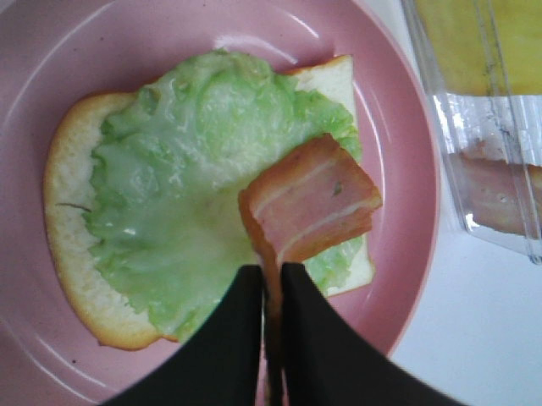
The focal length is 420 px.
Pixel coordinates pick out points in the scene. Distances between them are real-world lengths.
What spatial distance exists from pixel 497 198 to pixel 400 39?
0.102 metres

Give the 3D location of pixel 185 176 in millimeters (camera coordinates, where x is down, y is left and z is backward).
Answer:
(-3, 31, -153)

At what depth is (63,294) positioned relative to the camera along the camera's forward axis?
156 mm

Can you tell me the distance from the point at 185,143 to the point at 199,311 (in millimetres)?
63

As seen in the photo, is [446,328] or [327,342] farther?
[446,328]

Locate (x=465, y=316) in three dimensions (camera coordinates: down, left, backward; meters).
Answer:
(0.086, -0.128, -0.275)

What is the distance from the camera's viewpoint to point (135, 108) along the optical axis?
5.72 inches

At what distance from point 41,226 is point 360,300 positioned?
15.1 centimetres

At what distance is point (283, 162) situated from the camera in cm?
16.9

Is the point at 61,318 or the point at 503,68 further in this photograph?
the point at 503,68

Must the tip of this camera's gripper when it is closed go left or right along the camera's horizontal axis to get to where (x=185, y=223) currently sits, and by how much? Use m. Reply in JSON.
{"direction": "left", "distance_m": 0.031}

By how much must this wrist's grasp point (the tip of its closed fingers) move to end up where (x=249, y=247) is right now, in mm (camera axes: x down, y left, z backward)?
(-7, 8, -44)

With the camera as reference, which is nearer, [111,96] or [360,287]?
[111,96]

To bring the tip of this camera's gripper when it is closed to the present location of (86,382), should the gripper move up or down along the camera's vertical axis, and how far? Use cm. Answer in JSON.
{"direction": "down", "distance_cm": 4.3}

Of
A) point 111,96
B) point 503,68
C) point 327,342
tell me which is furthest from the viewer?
point 503,68

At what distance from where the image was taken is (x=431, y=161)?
207 mm

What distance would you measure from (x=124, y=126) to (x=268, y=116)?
0.055m

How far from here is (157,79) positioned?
15.1cm

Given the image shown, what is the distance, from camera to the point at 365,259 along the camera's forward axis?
197 mm

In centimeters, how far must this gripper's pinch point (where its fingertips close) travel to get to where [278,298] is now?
1.6

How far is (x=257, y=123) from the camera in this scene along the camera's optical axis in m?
0.165

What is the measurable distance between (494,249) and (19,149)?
281 millimetres

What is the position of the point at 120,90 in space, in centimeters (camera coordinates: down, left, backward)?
(-3.3, 5.3, -14.9)

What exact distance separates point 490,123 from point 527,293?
16.2cm

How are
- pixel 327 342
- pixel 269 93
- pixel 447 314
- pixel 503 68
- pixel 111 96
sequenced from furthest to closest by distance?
pixel 447 314
pixel 503 68
pixel 269 93
pixel 111 96
pixel 327 342

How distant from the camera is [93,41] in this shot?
15.4cm

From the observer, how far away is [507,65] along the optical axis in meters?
0.192
